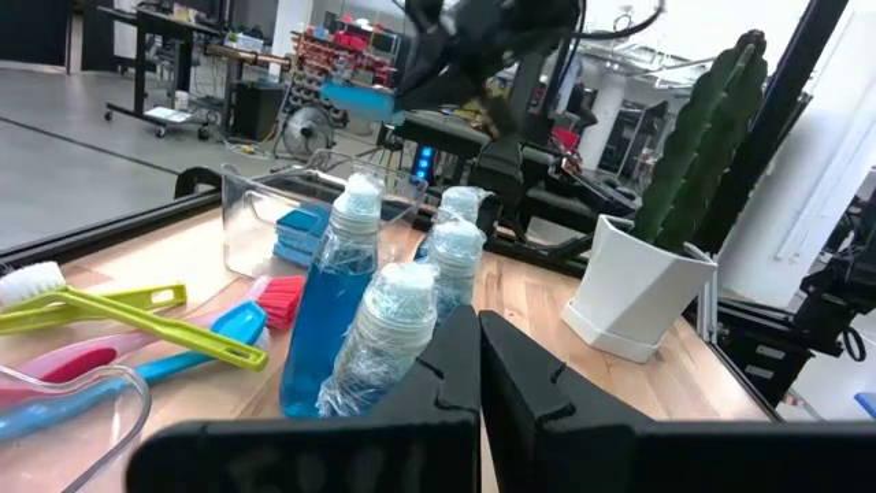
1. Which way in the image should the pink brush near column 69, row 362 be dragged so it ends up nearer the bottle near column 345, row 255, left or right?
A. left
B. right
B.
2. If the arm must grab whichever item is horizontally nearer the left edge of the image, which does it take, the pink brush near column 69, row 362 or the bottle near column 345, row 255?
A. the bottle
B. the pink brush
B.
